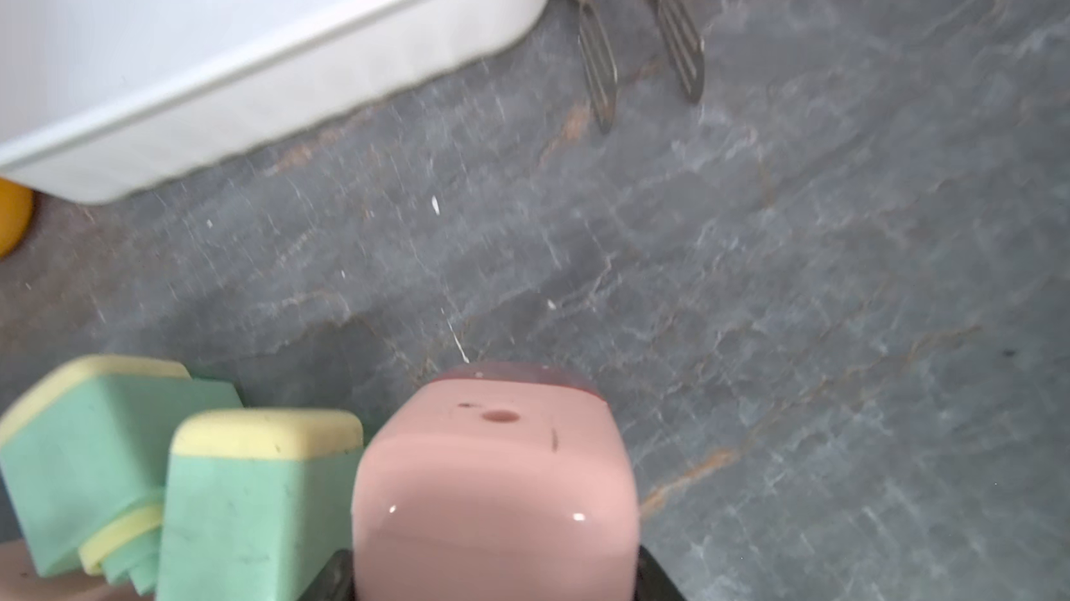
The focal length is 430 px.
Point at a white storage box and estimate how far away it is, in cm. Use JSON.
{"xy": [108, 63], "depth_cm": 29.8}
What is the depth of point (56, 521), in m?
0.155
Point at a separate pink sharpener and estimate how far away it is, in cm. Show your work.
Pixel: (497, 512)
Edge pixels: (353, 537), (638, 537)
Size in the image = 638 − 353 = 285 px
Actual size ≈ 5.1 cm
Depth = focal length × actual size / size in the image = 430 × 5.1 / 285 = 7.7 cm
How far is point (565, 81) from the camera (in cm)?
23.4
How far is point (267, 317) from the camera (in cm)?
24.4
